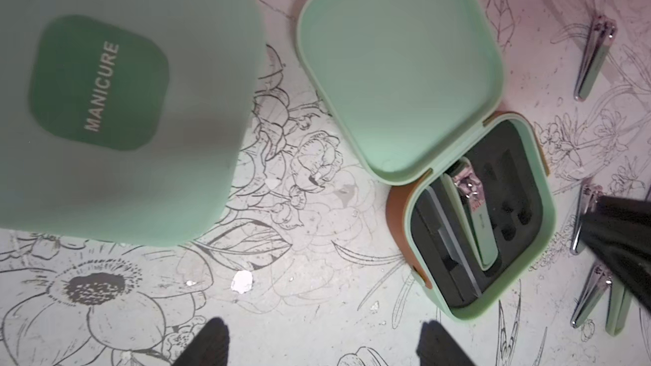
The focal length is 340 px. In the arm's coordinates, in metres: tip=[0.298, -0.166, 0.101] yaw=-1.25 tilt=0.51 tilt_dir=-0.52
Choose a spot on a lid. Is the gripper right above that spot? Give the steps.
Lid: at (400, 59)
Going straight down, the gripper lands at: (261, 229)
Gap right in the picture: about 0.081 m
Gap up in the picture: about 0.085 m
Picture right, in the arm's axes = (cos(yaw), sin(yaw)) = (cos(-1.25), sin(-1.25)) = (0.315, -0.949)
Picture up, in the arm's axes = (-sin(yaw), cos(yaw)) = (0.949, 0.315)
Move = gap right * picture right + gap up * picture up = 0.081 * (0.315, -0.949) + 0.085 * (0.949, 0.315) = (0.106, -0.050) m
New position = tip + move = (0.298, -0.166) + (0.106, -0.050) = (0.404, -0.216) m
Length of the move = sqrt(0.106^2 + (-0.050)^2) = 0.117 m
Lined up (within 0.02 m)? 0.117 >= 0.02, so no
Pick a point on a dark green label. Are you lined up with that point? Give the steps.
Dark green label: at (101, 71)
Going straight down, the gripper lands at: (261, 229)
Gap right in the picture: about -0.060 m
Gap up in the picture: about 0.073 m
Picture right, in the arm's axes = (cos(yaw), sin(yaw)) = (cos(-1.25), sin(-1.25)) = (0.315, -0.949)
Picture up, in the arm's axes = (-sin(yaw), cos(yaw)) = (0.949, 0.315)
Move = gap right * picture right + gap up * picture up = -0.060 * (0.315, -0.949) + 0.073 * (0.949, 0.315) = (0.050, 0.080) m
New position = tip + move = (0.298, -0.166) + (0.050, 0.080) = (0.348, -0.086) m
Length of the move = sqrt(0.050^2 + 0.080^2) = 0.094 m
Lined up (within 0.02 m)? 0.094 >= 0.02, so no
